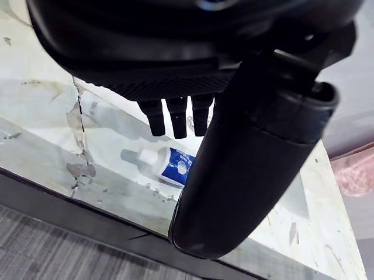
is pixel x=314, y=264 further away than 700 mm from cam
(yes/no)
No
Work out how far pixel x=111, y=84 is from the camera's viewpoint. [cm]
Approximately 6.9 cm
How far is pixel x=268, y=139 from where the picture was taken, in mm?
Approximately 49 mm
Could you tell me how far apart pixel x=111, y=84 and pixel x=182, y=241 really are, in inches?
Approximately 2.7 in
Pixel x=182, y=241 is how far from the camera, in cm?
Approximately 7.5 cm
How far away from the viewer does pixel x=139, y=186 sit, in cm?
Approximately 21.8 cm
